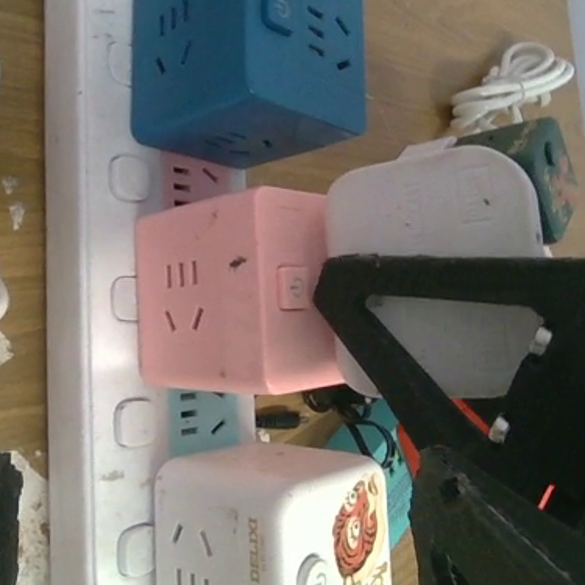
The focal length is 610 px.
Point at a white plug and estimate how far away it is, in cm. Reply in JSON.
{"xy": [272, 531], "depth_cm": 16.6}
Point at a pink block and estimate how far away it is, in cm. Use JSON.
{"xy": [228, 262], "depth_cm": 17.5}
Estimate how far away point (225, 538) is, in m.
0.177
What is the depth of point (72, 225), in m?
0.205
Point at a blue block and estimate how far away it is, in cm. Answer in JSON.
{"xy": [248, 31], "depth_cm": 17.5}
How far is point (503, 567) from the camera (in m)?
0.067
